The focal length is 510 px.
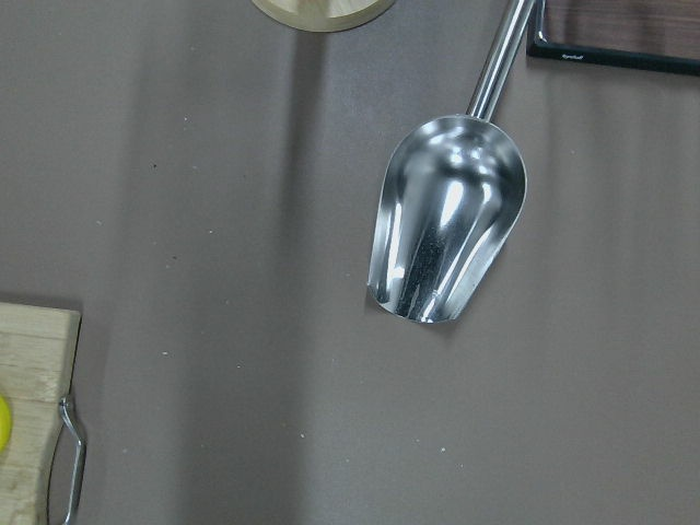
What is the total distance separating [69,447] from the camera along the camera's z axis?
0.365m

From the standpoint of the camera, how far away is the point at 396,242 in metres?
0.359

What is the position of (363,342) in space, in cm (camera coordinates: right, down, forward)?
(0.9, 6.1, 37.6)

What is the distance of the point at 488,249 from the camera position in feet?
1.159

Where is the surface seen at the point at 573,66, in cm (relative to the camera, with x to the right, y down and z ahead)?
(17.6, -15.5, 40.1)

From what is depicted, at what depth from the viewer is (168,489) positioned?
0.364m

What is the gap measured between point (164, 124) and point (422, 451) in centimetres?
31.6

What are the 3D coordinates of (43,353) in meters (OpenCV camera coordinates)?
(-0.219, 0.066, 0.358)

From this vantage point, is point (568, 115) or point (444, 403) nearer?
point (444, 403)

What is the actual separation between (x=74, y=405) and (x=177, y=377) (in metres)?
0.077

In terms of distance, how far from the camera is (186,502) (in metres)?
0.363

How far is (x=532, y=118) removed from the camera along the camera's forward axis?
396mm

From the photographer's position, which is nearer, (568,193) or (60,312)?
(60,312)

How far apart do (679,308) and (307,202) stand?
0.959 feet

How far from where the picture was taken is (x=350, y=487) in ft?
1.197

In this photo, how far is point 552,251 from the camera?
385mm

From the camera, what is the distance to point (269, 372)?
0.374 metres

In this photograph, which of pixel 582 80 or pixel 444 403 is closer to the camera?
pixel 444 403

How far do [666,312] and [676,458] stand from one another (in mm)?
107

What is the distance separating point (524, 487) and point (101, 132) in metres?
0.415

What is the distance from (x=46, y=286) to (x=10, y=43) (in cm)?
19.8
